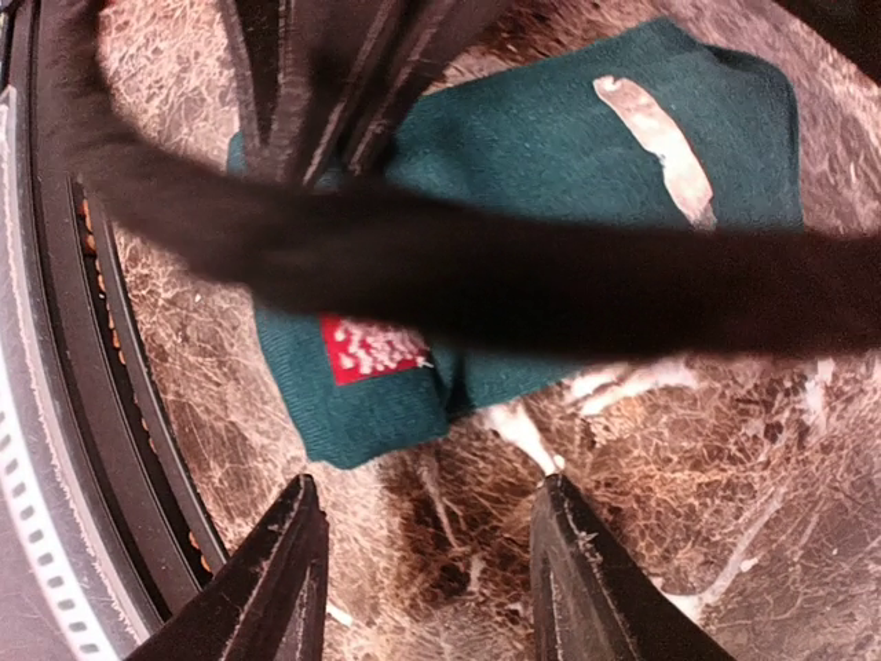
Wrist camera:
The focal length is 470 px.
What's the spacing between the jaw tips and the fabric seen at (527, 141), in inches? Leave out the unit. 3.3
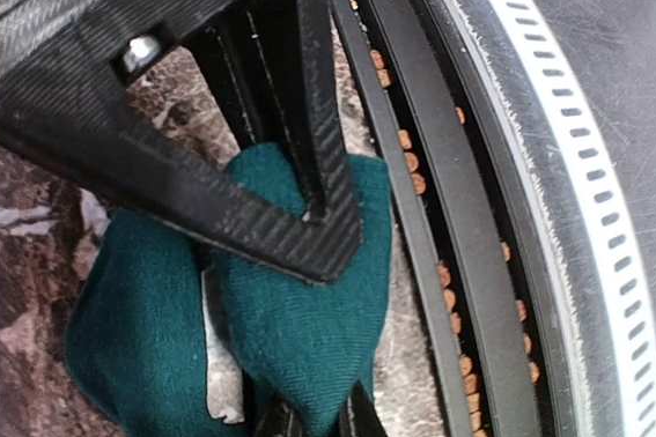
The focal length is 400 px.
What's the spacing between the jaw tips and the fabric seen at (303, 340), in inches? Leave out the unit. 1.0
